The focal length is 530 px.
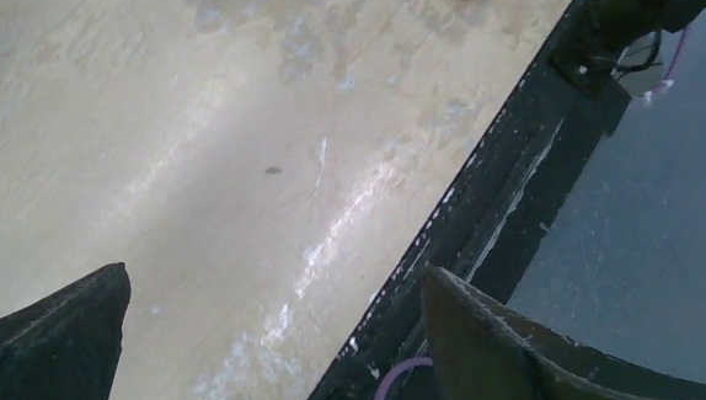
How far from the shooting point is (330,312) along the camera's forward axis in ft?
1.481

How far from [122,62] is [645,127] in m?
0.571

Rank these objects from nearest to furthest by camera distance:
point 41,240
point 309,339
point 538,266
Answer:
point 41,240
point 309,339
point 538,266

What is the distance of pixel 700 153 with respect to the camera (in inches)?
26.53

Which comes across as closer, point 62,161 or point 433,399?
point 62,161

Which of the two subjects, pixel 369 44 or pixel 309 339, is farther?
pixel 369 44

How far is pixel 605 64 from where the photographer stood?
60.3 centimetres

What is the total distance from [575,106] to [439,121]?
0.568ft

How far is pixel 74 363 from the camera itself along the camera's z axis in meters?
0.107

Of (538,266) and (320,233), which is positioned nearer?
(320,233)

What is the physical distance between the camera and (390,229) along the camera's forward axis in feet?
1.598

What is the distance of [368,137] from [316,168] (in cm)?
6.0

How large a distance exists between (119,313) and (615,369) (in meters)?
0.115

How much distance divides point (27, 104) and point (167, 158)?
0.109 meters

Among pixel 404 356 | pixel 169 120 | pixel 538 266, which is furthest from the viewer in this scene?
pixel 538 266

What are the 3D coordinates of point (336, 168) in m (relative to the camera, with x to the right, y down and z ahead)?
(-0.016, -0.028, 0.472)

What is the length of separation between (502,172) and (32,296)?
43.3cm

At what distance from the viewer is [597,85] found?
60.6cm

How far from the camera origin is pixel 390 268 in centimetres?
48.2

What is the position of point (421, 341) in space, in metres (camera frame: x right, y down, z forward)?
(0.060, 0.126, 0.480)

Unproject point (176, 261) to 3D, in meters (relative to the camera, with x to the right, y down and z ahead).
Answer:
(-0.138, 0.048, 0.403)

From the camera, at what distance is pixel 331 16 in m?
0.491

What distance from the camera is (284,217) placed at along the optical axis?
1.462 feet
